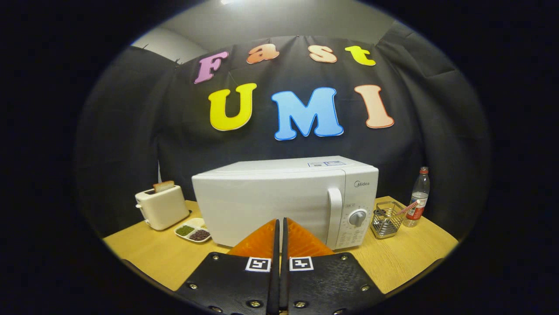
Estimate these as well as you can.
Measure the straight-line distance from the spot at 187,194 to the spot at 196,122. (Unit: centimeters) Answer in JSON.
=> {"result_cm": 50.4}
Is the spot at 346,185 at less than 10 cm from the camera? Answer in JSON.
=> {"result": false}
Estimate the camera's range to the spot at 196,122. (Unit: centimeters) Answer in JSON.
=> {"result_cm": 71.0}
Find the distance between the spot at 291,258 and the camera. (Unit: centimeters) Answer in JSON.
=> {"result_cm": 6.9}
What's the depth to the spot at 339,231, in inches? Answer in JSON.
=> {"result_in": 9.8}
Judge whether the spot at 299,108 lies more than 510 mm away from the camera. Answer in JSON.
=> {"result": true}
